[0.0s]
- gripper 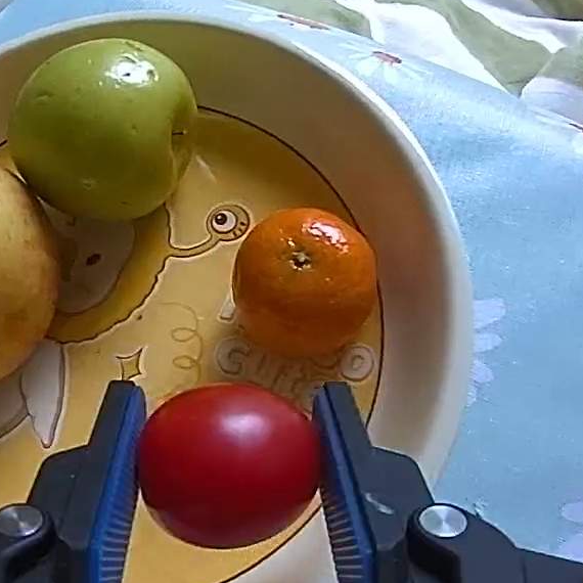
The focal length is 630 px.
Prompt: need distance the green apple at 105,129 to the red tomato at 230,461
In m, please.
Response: 0.097 metres

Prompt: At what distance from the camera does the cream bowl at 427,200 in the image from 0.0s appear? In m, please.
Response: 0.155 metres

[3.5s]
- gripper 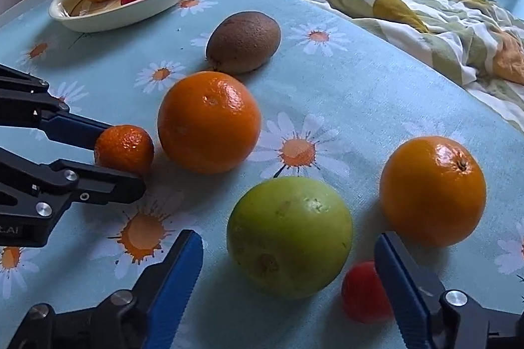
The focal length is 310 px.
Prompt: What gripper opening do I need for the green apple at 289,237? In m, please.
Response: 0.050 metres

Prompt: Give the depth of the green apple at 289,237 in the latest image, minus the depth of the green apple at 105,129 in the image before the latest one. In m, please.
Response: -0.054 metres

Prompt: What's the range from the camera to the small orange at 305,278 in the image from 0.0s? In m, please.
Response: 0.147 metres

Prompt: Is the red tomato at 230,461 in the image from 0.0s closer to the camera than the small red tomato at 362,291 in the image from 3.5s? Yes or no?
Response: yes

